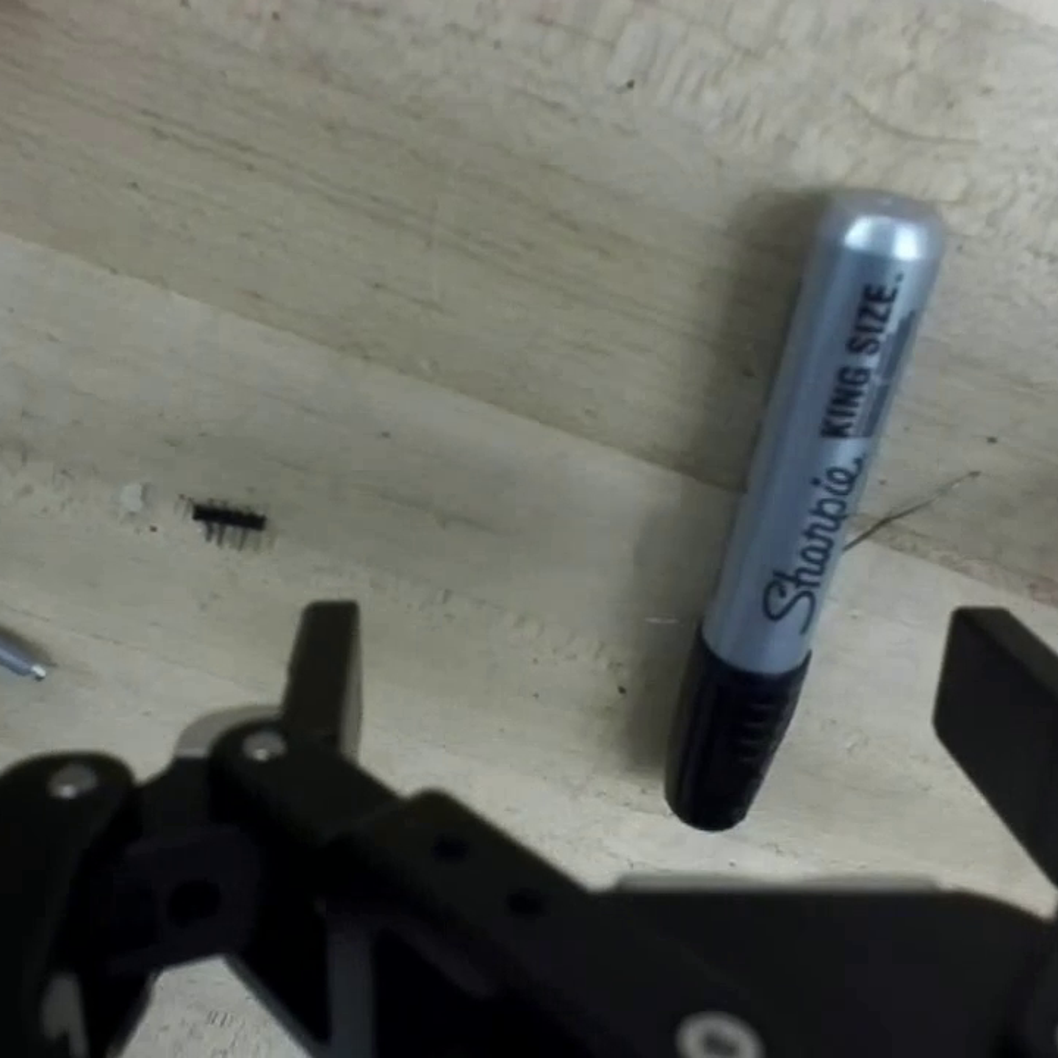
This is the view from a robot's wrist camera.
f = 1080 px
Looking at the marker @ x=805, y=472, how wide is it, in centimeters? 1.8 cm
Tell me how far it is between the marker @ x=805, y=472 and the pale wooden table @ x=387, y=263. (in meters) 0.083 m
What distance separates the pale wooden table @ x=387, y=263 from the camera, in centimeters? 19.4 cm
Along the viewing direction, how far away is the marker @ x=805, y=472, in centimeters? 18.8 cm
